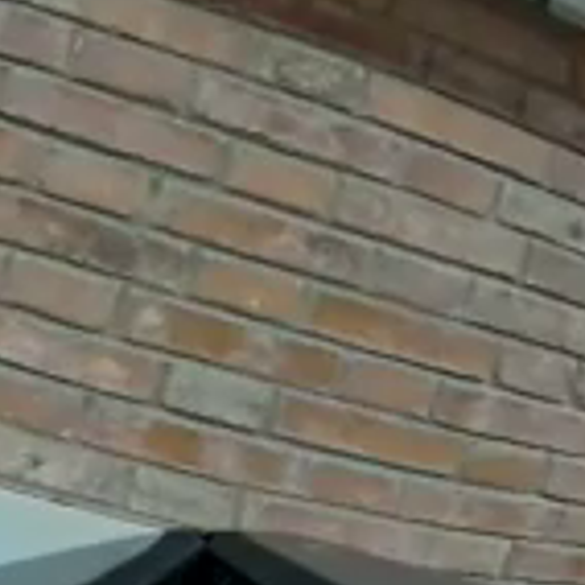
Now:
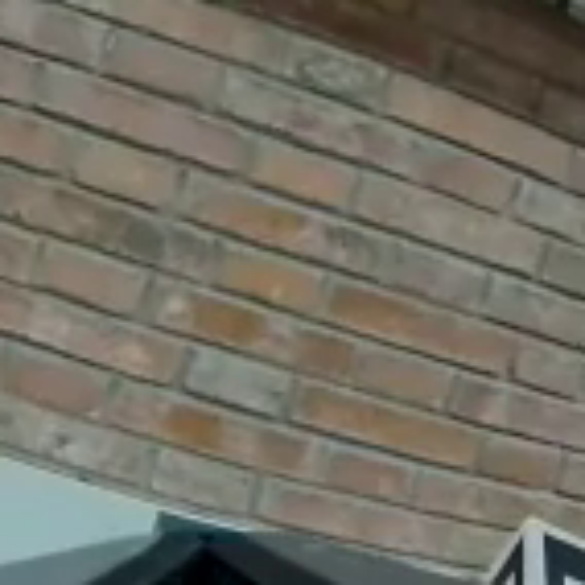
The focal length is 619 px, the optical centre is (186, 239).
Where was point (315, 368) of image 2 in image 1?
[296, 379]
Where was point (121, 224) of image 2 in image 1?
[91, 234]
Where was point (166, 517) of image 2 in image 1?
[156, 527]
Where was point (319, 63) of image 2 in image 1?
[296, 64]
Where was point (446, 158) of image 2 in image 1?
[427, 160]
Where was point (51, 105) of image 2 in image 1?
[16, 110]
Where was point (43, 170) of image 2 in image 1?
[8, 179]
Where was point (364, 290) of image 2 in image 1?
[346, 297]
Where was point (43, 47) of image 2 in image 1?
[7, 49]
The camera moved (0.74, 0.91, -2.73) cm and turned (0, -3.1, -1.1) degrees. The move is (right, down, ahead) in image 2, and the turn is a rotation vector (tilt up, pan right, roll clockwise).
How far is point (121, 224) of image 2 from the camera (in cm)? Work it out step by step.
Same point in image 1: (91, 234)
Lens distortion: small
With the camera's turn undone = (91, 234) rotated by (0, 3.1, 1.1) degrees = (125, 233)
Disparity in y = 233 − 224 = 9 px, too small to triangulate
Depth ≈ 64.1 cm
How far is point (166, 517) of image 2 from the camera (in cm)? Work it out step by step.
Same point in image 1: (156, 527)
Lens distortion: too large to triangulate
Depth ≈ 63.4 cm
